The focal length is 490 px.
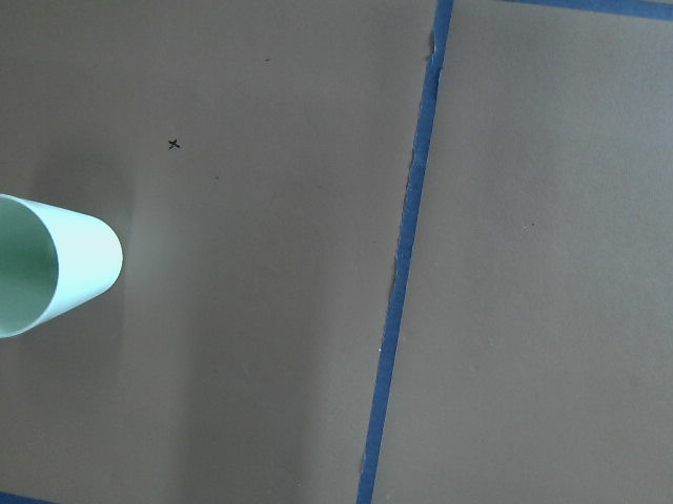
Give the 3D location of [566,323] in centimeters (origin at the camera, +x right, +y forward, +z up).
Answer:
(14.8, 31.5, -4.8)

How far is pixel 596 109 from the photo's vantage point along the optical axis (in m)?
0.307

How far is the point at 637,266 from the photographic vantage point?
12.21 inches

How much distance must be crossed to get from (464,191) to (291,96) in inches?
5.10

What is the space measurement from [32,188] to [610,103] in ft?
1.278

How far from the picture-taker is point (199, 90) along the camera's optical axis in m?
0.326

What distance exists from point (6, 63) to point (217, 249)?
0.643ft

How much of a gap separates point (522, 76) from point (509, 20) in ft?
0.118

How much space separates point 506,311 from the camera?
31.8 cm

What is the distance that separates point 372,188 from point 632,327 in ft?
0.622

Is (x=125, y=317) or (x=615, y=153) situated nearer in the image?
(x=615, y=153)

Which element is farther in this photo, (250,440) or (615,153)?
(250,440)

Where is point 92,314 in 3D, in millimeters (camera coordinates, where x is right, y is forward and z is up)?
(-172, 339, -45)

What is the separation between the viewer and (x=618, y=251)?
31.0 centimetres

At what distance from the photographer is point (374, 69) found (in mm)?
316

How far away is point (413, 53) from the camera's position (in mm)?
314

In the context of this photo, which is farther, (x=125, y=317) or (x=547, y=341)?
(x=125, y=317)

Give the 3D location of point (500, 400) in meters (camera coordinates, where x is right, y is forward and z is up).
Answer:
(0.107, 0.321, -0.099)

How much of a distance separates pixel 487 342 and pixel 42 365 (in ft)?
1.015

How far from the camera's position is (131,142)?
33.1 centimetres

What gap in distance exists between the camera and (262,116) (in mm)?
323
